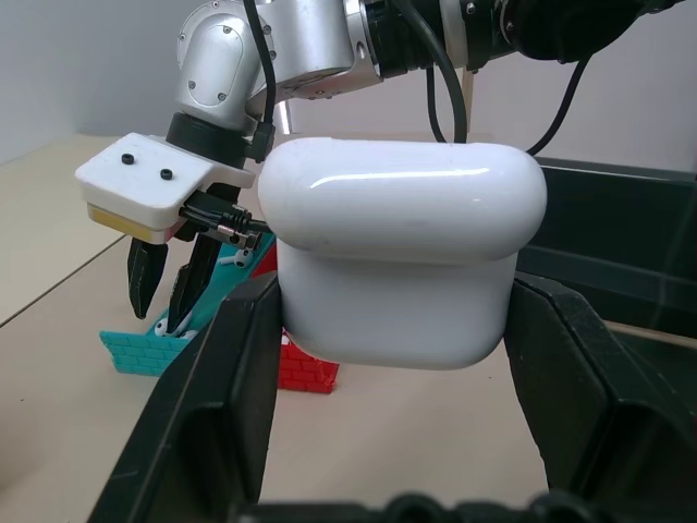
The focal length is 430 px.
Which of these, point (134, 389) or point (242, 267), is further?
point (242, 267)

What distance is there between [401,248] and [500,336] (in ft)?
0.110

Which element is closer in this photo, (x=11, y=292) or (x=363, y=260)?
(x=363, y=260)

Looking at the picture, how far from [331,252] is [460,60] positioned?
0.227 metres

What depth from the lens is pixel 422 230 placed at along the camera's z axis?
0.234 ft

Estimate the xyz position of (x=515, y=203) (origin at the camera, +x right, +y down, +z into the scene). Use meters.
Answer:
(0.027, -0.010, 0.069)

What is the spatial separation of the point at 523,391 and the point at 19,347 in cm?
33.3

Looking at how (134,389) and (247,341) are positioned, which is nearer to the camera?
(247,341)

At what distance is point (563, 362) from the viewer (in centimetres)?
6.8

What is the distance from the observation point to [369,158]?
7.4 centimetres

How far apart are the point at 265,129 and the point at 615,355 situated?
23.0 centimetres

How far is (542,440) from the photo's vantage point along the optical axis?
0.075 metres

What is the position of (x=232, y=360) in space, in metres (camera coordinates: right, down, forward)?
(-0.018, 0.015, 0.066)

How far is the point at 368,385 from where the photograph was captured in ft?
0.779

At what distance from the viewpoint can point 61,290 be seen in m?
0.350

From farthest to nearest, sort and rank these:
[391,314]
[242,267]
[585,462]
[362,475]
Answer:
[242,267], [362,475], [391,314], [585,462]

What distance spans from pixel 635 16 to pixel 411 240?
9.35 inches

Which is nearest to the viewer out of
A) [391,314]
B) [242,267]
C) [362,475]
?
[391,314]

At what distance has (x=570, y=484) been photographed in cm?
6.6

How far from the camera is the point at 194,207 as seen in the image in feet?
0.709

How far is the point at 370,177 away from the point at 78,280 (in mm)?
373

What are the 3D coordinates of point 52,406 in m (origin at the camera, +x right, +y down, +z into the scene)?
(-0.168, 0.082, 0.240)

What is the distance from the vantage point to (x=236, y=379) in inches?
2.50
